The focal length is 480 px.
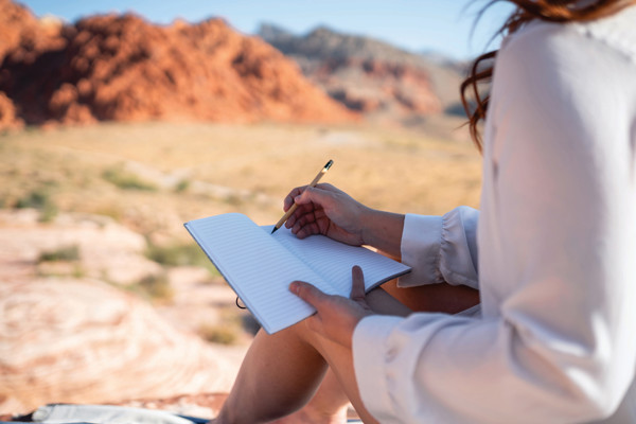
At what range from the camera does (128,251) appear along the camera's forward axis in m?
4.42

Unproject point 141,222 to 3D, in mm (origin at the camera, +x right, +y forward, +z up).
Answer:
(-2257, 6102, -129)

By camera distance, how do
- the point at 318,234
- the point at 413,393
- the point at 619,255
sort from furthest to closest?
the point at 318,234, the point at 413,393, the point at 619,255

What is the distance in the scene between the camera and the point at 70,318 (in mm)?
2291

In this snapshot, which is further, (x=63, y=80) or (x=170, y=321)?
(x=63, y=80)

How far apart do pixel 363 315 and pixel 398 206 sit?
912 cm

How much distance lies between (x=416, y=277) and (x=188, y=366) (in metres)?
1.55

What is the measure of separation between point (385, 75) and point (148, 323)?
1497 inches

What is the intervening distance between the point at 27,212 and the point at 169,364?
11.9 ft

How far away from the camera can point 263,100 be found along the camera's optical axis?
2792cm

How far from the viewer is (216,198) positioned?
8812 millimetres

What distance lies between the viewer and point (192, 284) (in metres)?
4.13

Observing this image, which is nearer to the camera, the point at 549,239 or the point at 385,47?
the point at 549,239

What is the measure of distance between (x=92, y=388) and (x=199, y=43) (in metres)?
30.8

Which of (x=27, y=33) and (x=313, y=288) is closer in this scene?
(x=313, y=288)

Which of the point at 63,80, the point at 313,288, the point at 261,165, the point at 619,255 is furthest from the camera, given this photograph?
the point at 63,80

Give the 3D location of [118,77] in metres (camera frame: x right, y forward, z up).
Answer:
(-9.93, 23.70, 6.66)

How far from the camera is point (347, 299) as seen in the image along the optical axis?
901 millimetres

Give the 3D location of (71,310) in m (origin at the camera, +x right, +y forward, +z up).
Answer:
(-1.21, 2.35, -0.48)

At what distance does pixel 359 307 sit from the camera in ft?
2.87

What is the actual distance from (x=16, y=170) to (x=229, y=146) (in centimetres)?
900

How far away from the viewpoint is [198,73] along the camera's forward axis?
25.9 metres

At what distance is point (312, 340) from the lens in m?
1.00
